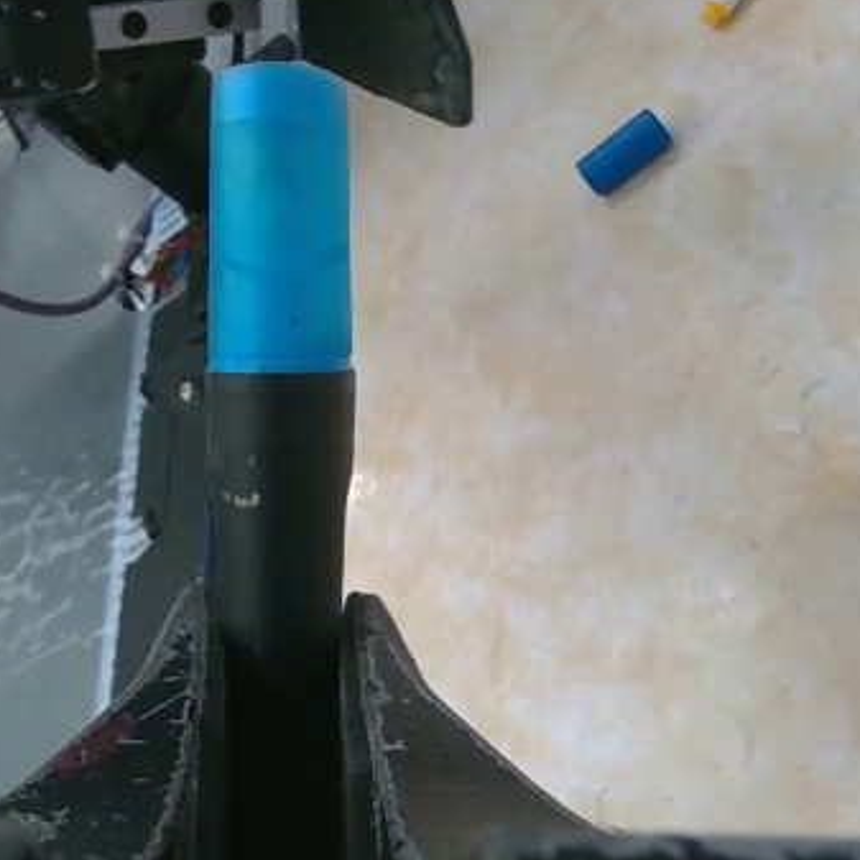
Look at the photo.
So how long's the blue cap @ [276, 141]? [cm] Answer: about 3.1 cm
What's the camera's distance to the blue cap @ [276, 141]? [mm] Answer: about 112 mm
